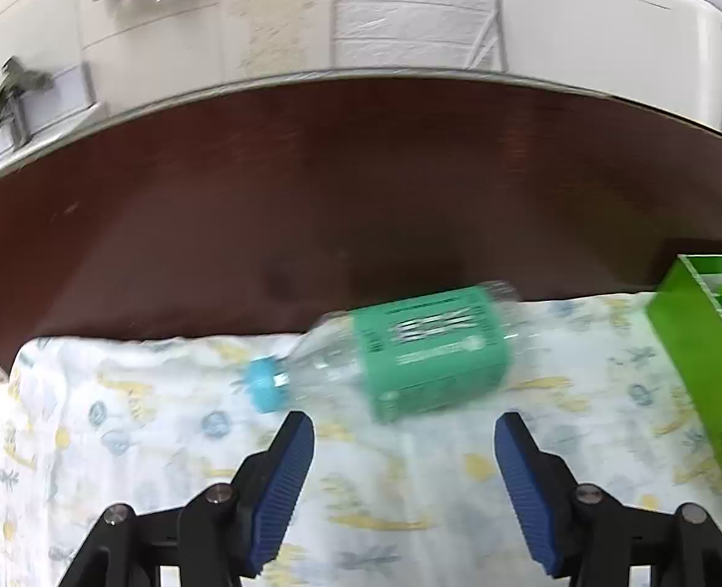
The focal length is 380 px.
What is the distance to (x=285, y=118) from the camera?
0.147m

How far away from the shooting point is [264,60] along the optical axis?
543 millimetres

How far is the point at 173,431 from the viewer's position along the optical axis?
204 mm

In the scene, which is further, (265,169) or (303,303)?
(303,303)

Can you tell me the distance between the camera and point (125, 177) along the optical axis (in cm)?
15.2

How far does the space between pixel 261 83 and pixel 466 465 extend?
0.696 feet

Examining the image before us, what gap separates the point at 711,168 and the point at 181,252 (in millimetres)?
339

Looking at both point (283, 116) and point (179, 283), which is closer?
point (283, 116)

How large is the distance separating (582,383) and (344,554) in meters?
0.183

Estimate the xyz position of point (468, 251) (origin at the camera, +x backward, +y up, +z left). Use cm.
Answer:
(-20.5, 2.4, -6.0)

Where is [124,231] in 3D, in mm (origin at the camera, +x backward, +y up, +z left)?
(-172, 35, 128)

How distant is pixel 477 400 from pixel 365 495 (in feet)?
0.282

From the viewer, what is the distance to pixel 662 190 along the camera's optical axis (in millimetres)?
177

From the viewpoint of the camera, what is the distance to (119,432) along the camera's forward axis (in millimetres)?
202

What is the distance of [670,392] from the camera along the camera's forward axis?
0.199 meters

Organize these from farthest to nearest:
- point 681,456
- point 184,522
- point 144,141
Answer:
point 681,456 > point 144,141 > point 184,522

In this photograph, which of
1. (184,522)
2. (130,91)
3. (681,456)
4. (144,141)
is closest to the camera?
(184,522)

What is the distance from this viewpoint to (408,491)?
0.177 metres

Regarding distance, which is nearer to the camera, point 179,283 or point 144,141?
point 144,141

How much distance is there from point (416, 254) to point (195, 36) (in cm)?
59.4

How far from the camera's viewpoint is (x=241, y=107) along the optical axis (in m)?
0.140

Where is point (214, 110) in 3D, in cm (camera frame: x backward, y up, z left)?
(-13.9, 7.9, 6.5)

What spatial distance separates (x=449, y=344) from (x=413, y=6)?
2.004ft
